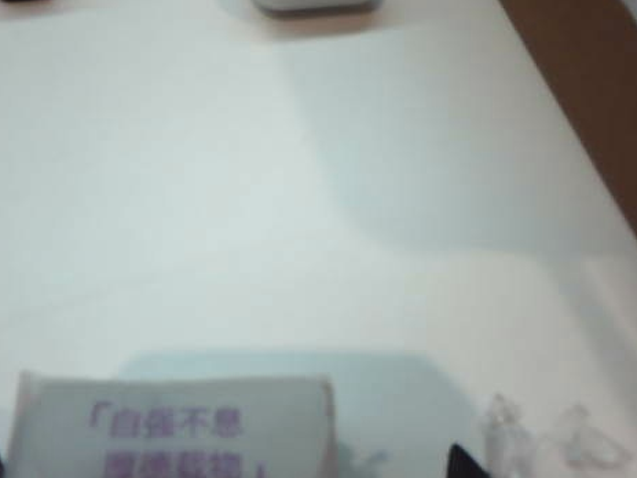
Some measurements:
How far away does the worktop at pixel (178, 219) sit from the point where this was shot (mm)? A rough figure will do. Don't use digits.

one hundred fifty-six millimetres

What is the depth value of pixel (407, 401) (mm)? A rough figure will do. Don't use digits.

one hundred forty-two millimetres

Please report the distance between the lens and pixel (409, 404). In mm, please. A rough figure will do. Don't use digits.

one hundred forty-two millimetres

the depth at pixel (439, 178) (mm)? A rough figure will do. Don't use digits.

one hundred seventy-five millimetres

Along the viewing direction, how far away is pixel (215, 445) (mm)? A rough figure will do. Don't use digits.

ninety-six millimetres

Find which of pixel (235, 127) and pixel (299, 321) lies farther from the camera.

pixel (235, 127)

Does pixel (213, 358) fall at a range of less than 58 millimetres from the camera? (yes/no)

no

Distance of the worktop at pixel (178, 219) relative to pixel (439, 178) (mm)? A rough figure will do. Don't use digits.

seventy-three millimetres

